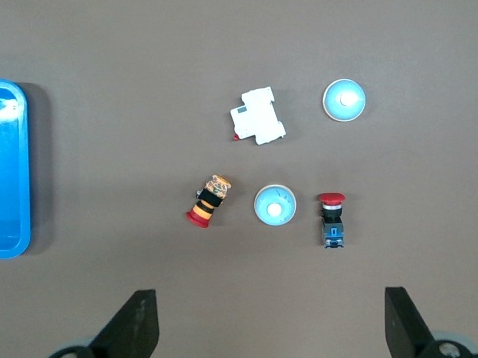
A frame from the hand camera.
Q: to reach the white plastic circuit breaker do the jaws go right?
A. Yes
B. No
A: B
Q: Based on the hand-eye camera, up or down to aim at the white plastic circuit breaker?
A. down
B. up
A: B
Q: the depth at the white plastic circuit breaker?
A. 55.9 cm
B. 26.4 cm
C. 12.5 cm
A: A
